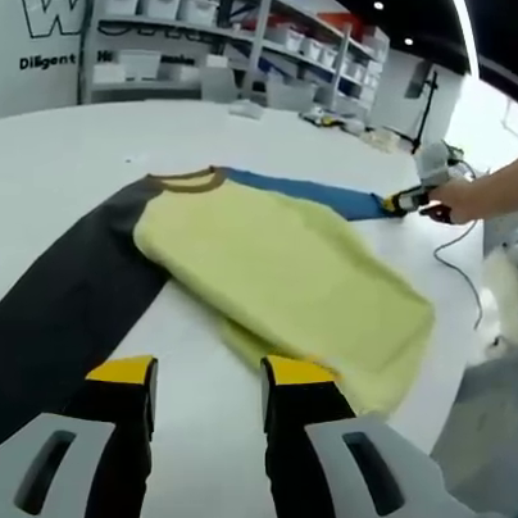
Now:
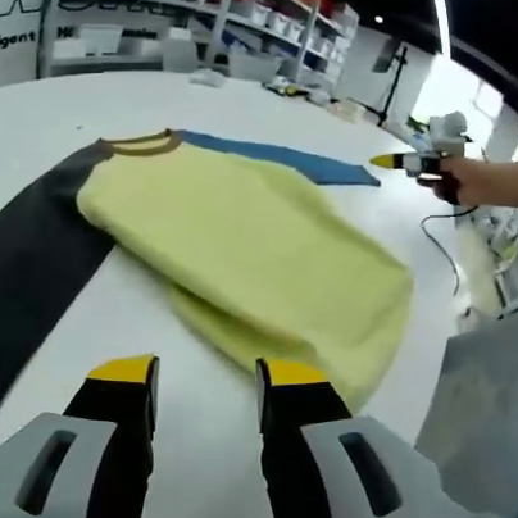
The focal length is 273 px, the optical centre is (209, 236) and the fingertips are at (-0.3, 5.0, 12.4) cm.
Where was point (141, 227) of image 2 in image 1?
[195, 264]
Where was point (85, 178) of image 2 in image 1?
[139, 214]
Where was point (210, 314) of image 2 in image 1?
[256, 345]
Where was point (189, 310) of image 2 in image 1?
[238, 342]
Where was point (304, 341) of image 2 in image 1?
[334, 368]
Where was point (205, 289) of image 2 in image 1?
[252, 322]
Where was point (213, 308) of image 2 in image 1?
[259, 339]
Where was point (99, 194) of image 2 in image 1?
[153, 230]
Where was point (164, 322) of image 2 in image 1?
[214, 350]
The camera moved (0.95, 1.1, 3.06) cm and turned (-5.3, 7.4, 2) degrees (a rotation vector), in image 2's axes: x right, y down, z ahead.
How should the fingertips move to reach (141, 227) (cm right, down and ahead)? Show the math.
Match in image 1: (195, 264)
Lens distortion: too large to triangulate
Estimated depth ≈ 21.0 cm
Right of the camera = (x - centre x) × depth / focal length = (141 - 209) × 21.0 / 273 = -5.2 cm
Down from the camera = (y - centre y) × depth / focal length = (227 - 236) × 21.0 / 273 = -0.7 cm
From the fingertips = (right, down, depth) - fingertips = (-5.2, -0.7, 21.0) - (-0.3, 5.0, 12.4) = (-4.9, -5.7, 8.6) cm
Between the fingers? no
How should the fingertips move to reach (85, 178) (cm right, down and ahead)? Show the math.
Match in image 1: (139, 214)
Lens distortion: too large to triangulate
Estimated depth ≈ 26.1 cm
Right of the camera ≈ -13.0 cm
Down from the camera ≈ -6.1 cm
From the fingertips = (right, down, depth) - fingertips = (-13.0, -6.1, 26.1) - (-0.3, 5.0, 12.4) = (-12.7, -11.1, 13.7) cm
Between the fingers? no
